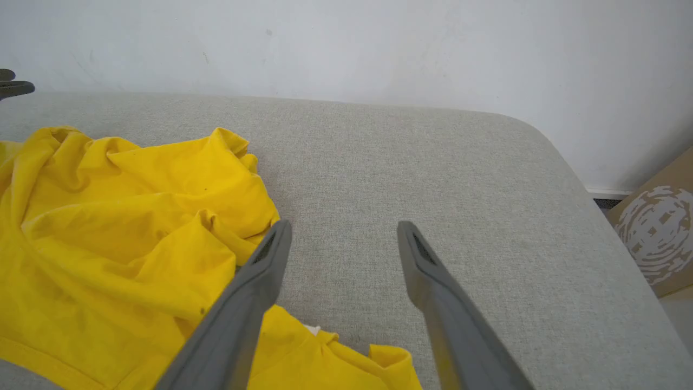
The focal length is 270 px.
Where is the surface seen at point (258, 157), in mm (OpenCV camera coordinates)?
(-93, -40, 289)

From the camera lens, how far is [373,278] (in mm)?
209

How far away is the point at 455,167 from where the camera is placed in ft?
1.00

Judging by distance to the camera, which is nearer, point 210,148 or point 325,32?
point 210,148

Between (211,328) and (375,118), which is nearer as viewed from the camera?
(211,328)

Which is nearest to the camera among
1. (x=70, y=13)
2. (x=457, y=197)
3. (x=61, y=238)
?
(x=61, y=238)

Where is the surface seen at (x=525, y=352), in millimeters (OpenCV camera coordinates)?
(129, 112, 185)

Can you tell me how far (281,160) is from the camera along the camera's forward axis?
0.29 m

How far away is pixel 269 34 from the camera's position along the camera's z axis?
1.461ft

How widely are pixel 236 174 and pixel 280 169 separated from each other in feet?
0.22

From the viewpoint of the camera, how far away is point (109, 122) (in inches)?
12.69

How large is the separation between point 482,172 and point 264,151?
0.814 feet

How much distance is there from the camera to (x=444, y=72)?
1.584ft

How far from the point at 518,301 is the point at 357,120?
0.885 feet

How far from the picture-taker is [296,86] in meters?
0.52

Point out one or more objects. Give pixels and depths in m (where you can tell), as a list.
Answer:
- cardboard box [658, 238]
- garment [125, 232]: 0.190 m

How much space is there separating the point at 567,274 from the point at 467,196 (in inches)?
4.21

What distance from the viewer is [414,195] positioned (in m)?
0.27
